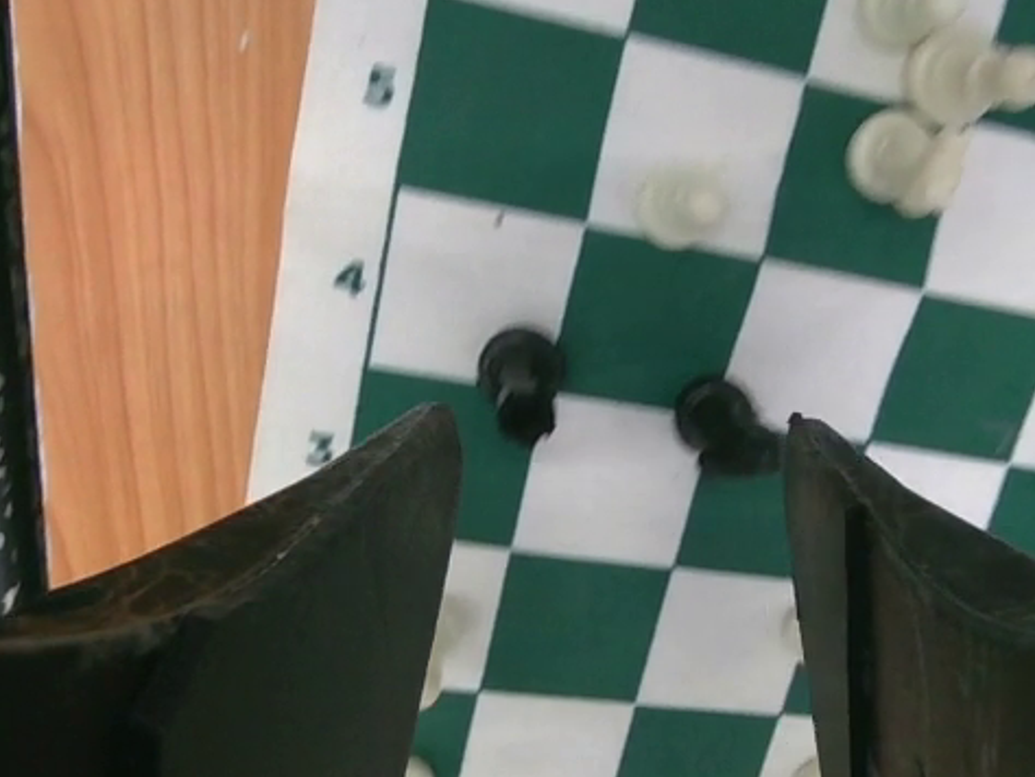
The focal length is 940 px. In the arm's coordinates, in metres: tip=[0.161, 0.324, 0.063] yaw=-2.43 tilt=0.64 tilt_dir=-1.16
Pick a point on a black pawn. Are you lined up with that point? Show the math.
Black pawn: at (518, 361)
Spot straight below the gripper: (579, 347)
Gap right in the picture ≈ -0.012 m
Gap up in the picture ≈ -0.002 m
Picture right, in the arm's axes = (cos(yaw), sin(yaw)) = (cos(-2.43), sin(-2.43)) = (-0.757, -0.653)
Picture up, in the arm's axes = (-sin(yaw), cos(yaw)) = (0.653, -0.757)
Move = gap right · picture right + gap up · picture up = -0.012 · (-0.757, -0.653) + (-0.002) · (0.653, -0.757) = (0.008, 0.009) m
New position = tip + move = (0.161, 0.324) + (0.008, 0.009) = (0.169, 0.333) m
Distance to move = √(0.008² + 0.009²) = 0.012 m
Lined up (within 0.02 m)? 0.012 < 0.02, so yes
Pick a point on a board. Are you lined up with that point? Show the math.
Board: at (570, 40)
Spot straight below the gripper: (579, 347)
Gap right in the picture ≈ 0.001 m
Gap up in the picture ≈ 0.060 m
Picture right, in the arm's axes = (cos(yaw), sin(yaw)) = (cos(-2.43), sin(-2.43)) = (-0.757, -0.653)
Picture up, in the arm's axes = (-sin(yaw), cos(yaw)) = (0.653, -0.757)
Move = gap right · picture right + gap up · picture up = 0.001 · (-0.757, -0.653) + 0.060 · (0.653, -0.757) = (0.038, -0.046) m
New position = tip + move = (0.161, 0.324) + (0.038, -0.046) = (0.199, 0.278) m
Distance to move = √(0.038² + (-0.046)²) = 0.060 m
Lined up (within 0.02 m)? 0.060 ≥ 0.02, so no
